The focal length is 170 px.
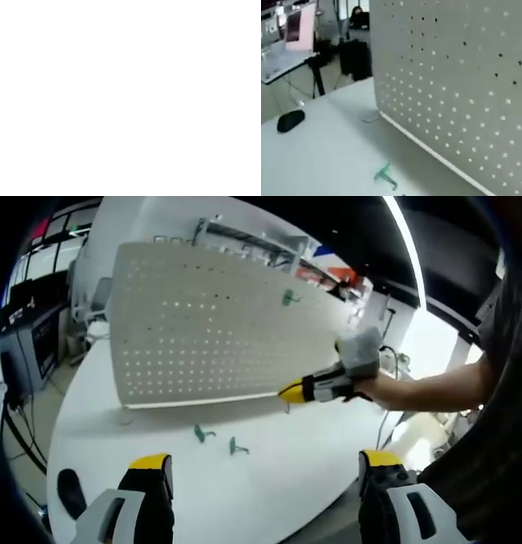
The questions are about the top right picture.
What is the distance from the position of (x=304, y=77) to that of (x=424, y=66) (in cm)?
319.1

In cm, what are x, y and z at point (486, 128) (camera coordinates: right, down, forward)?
(13.3, 4.0, 21.6)

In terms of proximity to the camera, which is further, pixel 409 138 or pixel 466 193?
pixel 409 138

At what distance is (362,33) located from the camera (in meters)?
2.586

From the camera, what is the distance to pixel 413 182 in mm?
280

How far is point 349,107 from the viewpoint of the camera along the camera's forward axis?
0.511 m

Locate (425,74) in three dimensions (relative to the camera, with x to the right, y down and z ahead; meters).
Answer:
(0.056, -0.040, 0.284)

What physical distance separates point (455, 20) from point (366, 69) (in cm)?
262.3

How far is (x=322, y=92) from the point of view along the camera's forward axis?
0.941 meters

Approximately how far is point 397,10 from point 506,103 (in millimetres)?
233

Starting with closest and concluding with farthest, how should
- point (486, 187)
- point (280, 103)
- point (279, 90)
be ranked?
point (486, 187) → point (280, 103) → point (279, 90)

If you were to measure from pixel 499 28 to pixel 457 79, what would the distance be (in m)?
0.100

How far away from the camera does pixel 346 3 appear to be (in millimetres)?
5567

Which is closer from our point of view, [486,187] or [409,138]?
[486,187]

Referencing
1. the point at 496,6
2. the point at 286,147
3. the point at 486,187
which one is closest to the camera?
the point at 496,6

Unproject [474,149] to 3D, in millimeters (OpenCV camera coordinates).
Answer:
(133, 82, 246)

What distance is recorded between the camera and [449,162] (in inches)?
11.90

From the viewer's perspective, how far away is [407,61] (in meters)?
0.310

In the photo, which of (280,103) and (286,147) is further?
(280,103)

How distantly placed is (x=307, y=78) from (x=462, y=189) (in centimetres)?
319.2

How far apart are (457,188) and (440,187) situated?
0.032 metres

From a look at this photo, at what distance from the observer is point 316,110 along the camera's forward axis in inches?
19.91

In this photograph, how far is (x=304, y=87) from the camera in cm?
267.9
